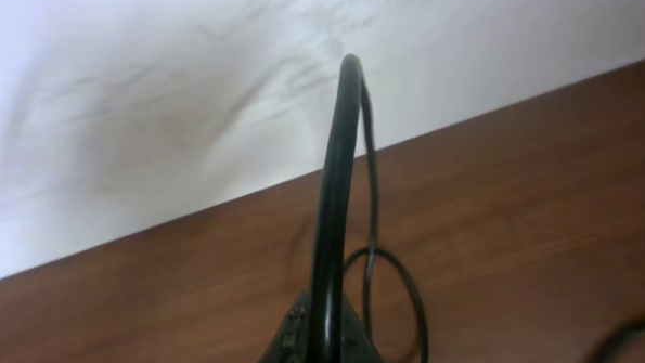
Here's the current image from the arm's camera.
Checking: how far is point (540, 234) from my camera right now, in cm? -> 30.0 centimetres
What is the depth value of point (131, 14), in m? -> 0.177 metres
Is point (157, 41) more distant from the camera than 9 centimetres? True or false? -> true
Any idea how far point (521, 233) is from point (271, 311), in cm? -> 23.8 centimetres
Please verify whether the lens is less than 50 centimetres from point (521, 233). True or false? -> true
